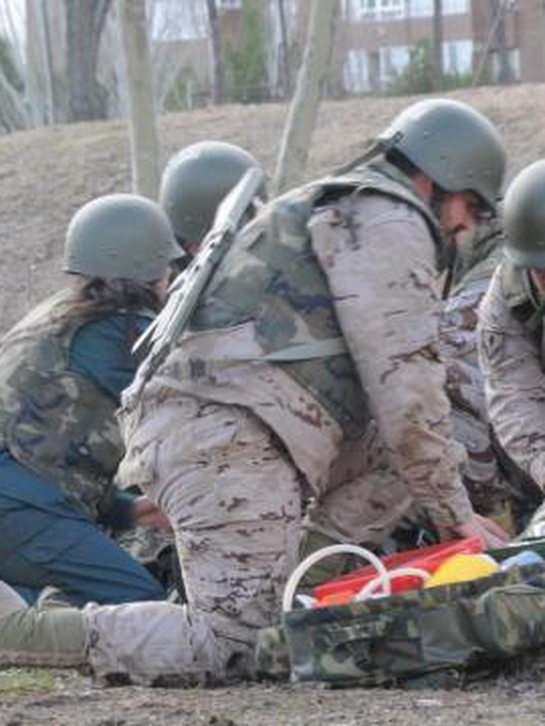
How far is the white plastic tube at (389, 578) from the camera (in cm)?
546.1
